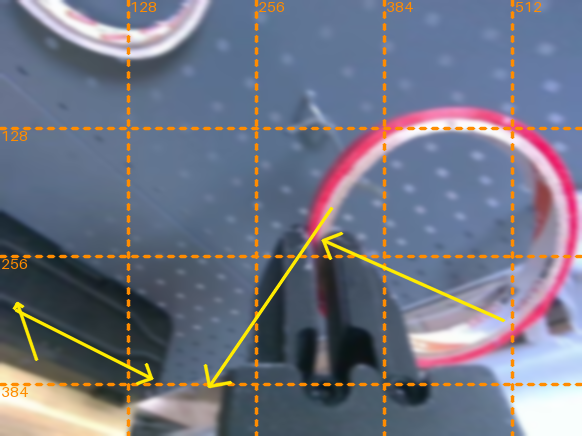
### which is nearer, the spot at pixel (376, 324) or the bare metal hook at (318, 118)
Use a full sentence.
In the comparison between the spot at pixel (376, 324) and the bare metal hook at (318, 118), the closer to the camera is the spot at pixel (376, 324).

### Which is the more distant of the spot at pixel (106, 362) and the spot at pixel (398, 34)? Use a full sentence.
As for the spot at pixel (106, 362) and the spot at pixel (398, 34), the farther away is the spot at pixel (106, 362).

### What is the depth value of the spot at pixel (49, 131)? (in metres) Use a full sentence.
The range from the camera to the spot at pixel (49, 131) is 0.221 m.

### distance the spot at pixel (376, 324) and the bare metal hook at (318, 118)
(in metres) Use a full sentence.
The segment joining the spot at pixel (376, 324) and the bare metal hook at (318, 118) has a length of 0.169 m.

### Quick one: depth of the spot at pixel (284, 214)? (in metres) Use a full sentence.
Seen from the camera, the spot at pixel (284, 214) lies at a depth of 0.273 m.

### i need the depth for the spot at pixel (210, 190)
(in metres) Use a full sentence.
The estimated depth of the spot at pixel (210, 190) from the camera is 0.256 m.

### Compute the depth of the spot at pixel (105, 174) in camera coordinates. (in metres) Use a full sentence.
The range from the camera to the spot at pixel (105, 174) is 0.243 m.

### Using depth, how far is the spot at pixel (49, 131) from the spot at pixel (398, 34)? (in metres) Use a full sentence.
The vector from the spot at pixel (49, 131) to the spot at pixel (398, 34) has a length of 0.216 m.

